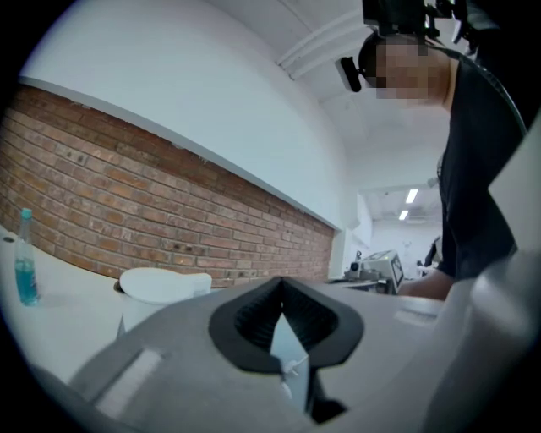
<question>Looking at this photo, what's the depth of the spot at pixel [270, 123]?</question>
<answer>29.6 inches</answer>
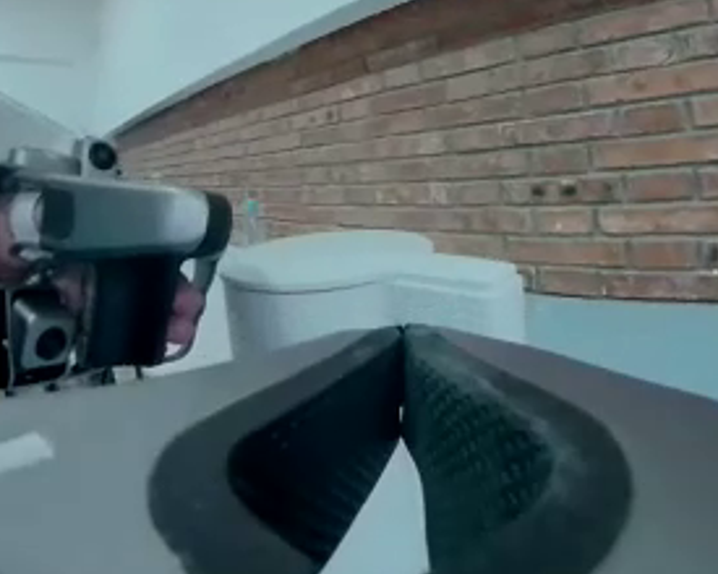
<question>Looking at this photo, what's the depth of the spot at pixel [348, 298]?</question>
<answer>7.8 inches</answer>
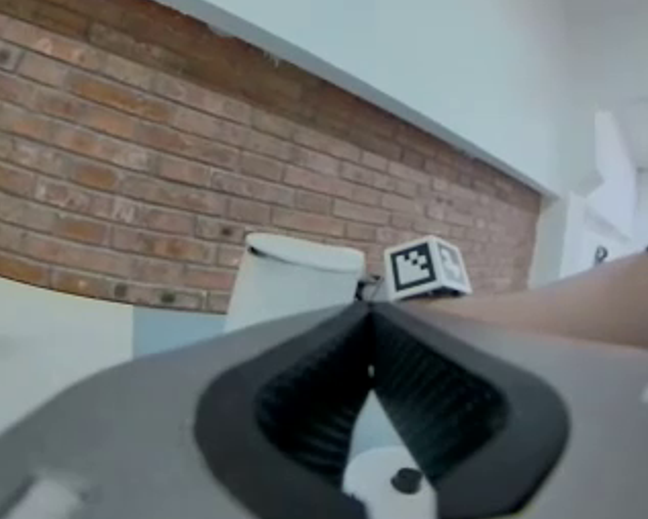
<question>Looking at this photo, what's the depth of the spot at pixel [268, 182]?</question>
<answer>30.0 inches</answer>
